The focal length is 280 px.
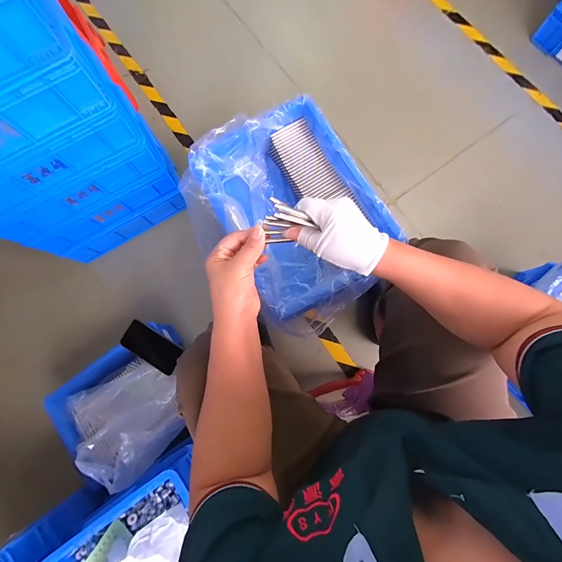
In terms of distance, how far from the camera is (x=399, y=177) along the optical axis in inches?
58.53

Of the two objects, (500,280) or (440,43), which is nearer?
(500,280)

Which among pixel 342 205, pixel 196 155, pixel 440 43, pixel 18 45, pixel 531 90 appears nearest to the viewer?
pixel 342 205

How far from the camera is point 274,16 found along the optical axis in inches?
59.54

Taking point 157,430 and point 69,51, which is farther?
point 157,430

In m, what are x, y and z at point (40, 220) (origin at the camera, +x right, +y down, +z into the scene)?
(-0.565, -0.142, 0.663)

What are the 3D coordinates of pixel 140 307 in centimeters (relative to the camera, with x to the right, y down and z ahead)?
(-45.0, 8.6, 90.1)

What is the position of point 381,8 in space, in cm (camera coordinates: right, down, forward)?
(40.4, -109.6, 113.7)

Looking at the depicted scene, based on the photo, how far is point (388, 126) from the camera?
1.40 meters

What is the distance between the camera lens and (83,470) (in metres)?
0.51

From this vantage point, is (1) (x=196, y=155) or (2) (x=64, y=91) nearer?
(2) (x=64, y=91)

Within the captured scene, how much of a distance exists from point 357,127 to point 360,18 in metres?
0.43

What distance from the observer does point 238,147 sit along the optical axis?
0.64m

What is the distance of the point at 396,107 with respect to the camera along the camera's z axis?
1320mm

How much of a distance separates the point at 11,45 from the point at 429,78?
1326 mm

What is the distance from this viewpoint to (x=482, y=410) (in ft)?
1.30

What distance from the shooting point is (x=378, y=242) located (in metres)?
0.33

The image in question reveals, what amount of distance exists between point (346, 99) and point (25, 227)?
1535mm

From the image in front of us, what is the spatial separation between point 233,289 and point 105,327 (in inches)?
28.15

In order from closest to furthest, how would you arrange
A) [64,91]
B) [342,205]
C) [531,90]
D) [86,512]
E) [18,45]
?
[342,205] → [18,45] → [64,91] → [86,512] → [531,90]

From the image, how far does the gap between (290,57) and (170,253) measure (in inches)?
55.94

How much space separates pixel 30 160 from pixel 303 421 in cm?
68.2

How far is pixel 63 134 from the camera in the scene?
0.53 metres
